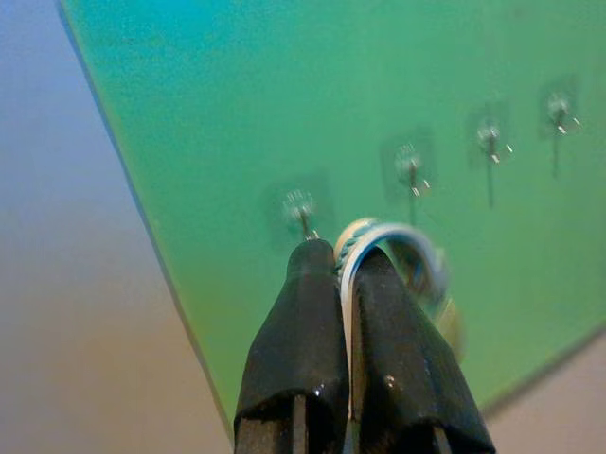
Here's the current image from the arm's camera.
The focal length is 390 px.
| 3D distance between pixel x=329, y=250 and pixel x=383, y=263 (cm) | 1.5 |
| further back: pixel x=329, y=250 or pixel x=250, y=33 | pixel x=250, y=33 |
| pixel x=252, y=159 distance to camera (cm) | 21.6 |
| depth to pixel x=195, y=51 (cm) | 18.9 |
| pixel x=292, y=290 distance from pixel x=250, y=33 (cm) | 17.0 |
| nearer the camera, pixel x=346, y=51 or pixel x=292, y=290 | pixel x=292, y=290 |
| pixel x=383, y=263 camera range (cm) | 7.9 |
